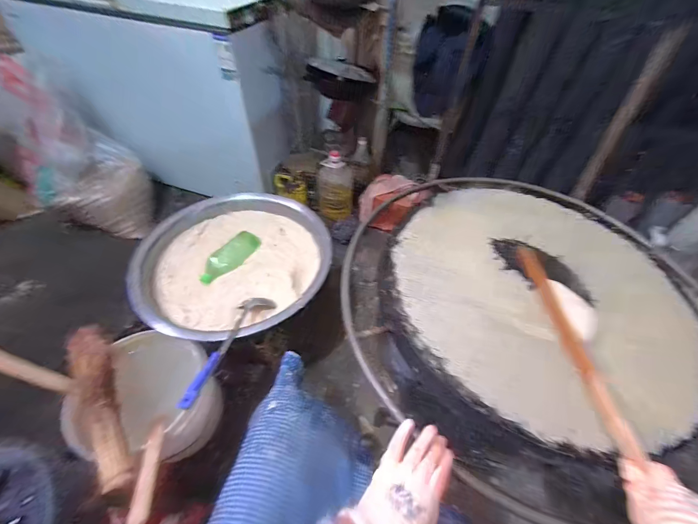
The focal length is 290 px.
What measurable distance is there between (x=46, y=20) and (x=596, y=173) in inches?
76.69

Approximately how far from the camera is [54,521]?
0.415m

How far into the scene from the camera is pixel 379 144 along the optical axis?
1355mm

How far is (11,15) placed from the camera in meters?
0.934

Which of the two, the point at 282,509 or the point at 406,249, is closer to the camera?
the point at 282,509

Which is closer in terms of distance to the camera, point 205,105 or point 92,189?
point 92,189

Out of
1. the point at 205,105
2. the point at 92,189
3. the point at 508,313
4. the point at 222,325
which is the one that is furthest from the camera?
the point at 205,105

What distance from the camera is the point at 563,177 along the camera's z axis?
3.414ft

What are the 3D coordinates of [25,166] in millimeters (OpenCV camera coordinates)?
(-1347, -399, 1219)

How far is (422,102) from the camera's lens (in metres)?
1.227

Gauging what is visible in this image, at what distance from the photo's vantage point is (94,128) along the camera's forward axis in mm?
1224

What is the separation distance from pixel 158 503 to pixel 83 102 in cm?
145.1

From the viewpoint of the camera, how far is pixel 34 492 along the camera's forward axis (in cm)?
44.6

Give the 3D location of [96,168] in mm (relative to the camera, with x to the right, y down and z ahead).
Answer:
(-1081, -399, 1255)

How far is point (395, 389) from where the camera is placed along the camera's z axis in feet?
2.483

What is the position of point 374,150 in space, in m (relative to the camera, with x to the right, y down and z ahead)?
(0.121, -0.522, 1.378)

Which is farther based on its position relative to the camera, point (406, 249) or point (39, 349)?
point (39, 349)

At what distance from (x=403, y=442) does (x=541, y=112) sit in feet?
3.901

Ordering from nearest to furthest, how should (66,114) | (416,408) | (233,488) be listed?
(233,488) < (416,408) < (66,114)

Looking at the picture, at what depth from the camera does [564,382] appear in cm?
49.4

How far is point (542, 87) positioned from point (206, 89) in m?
1.788

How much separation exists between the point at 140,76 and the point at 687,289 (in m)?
2.214

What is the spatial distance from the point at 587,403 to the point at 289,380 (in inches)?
19.87
